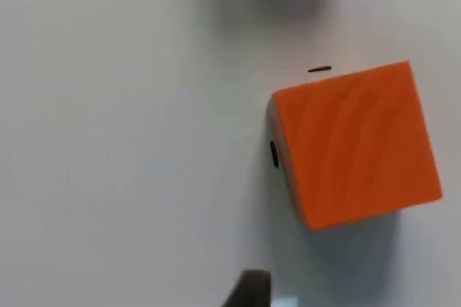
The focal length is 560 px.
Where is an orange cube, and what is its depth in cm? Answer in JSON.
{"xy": [352, 137], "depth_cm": 18.8}
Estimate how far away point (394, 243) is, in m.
0.247
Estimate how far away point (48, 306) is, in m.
0.232
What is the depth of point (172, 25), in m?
0.237
